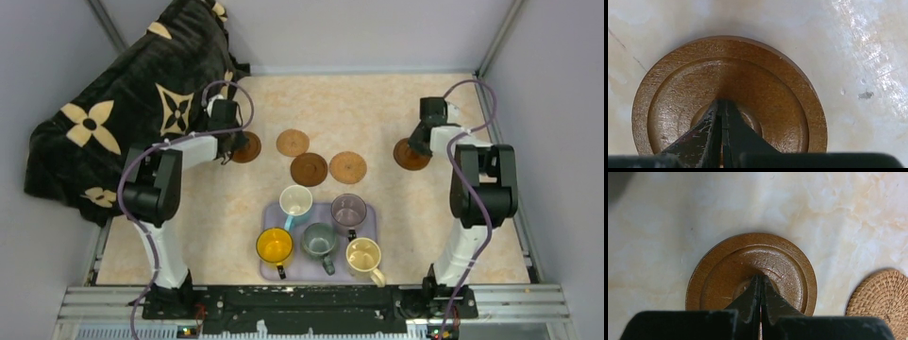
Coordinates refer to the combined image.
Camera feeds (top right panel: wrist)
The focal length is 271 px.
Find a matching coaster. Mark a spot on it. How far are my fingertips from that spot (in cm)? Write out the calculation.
Where the fingertips would meet: pixel (723, 104), depth ≈ 14.9 cm
Matching coaster: pixel (737, 76), depth ≈ 14.2 cm
Ahead = object depth − fingertip depth = 14.2 − 14.9 = -0.7 cm
Right of the fingertips ≈ 0.8 cm
Down from the fingertips ≈ -1.6 cm
Straight-line distance = √(ahead² + right² + down²) = √((-0.7)² + 0.8² + (-1.6)²) = 1.9 cm
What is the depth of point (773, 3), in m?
0.136
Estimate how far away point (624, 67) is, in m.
0.161
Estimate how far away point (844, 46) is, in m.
0.136
